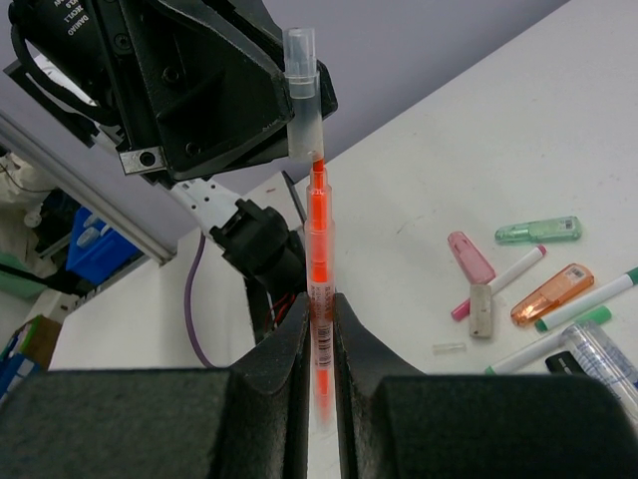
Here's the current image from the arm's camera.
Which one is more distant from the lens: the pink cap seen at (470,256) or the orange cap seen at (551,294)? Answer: The pink cap is deeper.
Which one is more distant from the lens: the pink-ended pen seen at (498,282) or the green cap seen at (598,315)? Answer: The pink-ended pen is deeper.
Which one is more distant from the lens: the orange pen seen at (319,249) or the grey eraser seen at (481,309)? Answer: The grey eraser is deeper.
